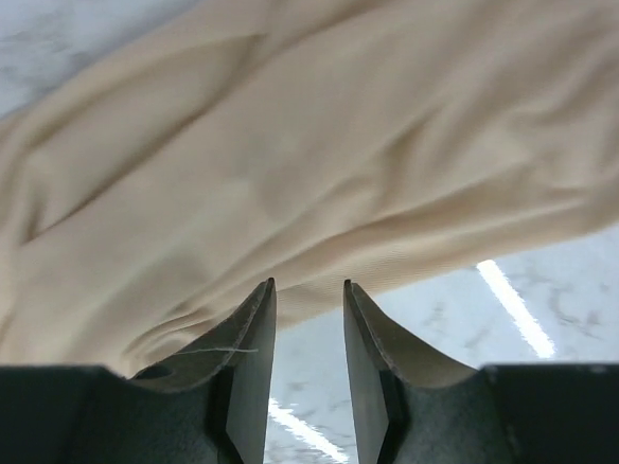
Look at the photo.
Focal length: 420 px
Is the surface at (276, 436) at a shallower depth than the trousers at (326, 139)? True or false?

False

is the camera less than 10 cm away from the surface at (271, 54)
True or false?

False

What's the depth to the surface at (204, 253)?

The camera is 0.193 m from the surface at (204, 253).

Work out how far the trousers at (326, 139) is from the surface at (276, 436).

It's about 0.194 m.

